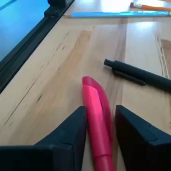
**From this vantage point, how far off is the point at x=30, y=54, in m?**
Roughly 0.152 m from the viewpoint.

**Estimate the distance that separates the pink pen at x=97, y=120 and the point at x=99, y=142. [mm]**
Roughly 13 mm.

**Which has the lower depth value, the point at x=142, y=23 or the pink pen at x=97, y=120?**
It looks like the pink pen at x=97, y=120 is nearer.

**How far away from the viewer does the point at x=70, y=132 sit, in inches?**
That's 2.7 in.

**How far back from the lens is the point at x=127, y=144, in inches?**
Depth: 3.1 in.

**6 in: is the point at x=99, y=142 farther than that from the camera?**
no

